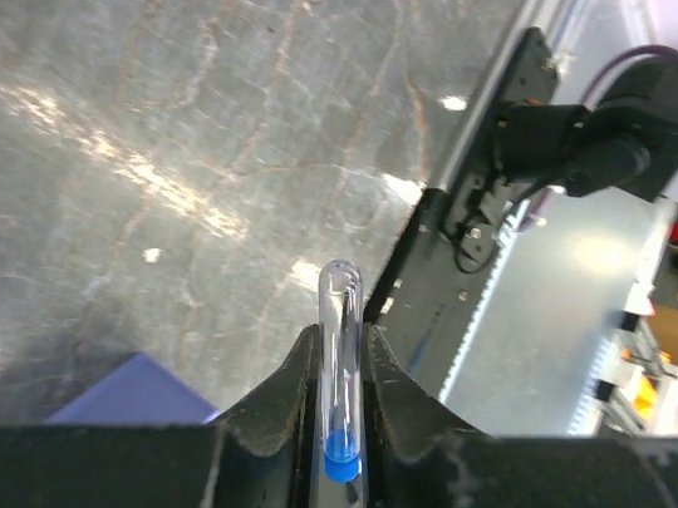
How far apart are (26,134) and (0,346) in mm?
87

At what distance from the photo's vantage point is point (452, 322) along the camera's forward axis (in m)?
0.418

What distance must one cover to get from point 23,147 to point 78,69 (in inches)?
1.53

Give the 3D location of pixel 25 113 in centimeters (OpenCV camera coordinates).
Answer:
(-12.2, -5.5, 19.4)

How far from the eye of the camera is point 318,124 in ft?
0.957

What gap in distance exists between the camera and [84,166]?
211mm

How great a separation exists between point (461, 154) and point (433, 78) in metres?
0.064

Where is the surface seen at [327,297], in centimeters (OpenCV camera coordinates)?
(-0.3, 1.2, 13.2)

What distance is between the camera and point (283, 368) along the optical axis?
0.104m

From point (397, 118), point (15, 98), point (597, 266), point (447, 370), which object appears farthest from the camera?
point (597, 266)

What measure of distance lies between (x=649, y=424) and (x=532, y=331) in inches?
19.44

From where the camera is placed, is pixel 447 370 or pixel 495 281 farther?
pixel 495 281

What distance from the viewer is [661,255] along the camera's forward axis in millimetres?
812

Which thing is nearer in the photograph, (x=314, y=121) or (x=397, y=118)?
(x=314, y=121)

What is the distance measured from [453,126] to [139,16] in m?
0.239

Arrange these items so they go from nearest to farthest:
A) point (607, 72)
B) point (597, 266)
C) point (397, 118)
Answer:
point (397, 118) → point (607, 72) → point (597, 266)

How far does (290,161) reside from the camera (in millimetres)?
283

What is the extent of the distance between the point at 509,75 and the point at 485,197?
0.103m

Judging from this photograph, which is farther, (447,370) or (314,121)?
(447,370)

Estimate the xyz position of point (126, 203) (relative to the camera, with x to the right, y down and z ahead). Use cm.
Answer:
(-9.7, -2.3, 22.6)

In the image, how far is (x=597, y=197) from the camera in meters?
0.586

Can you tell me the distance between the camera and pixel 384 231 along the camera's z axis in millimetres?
347

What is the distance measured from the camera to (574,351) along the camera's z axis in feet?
2.033
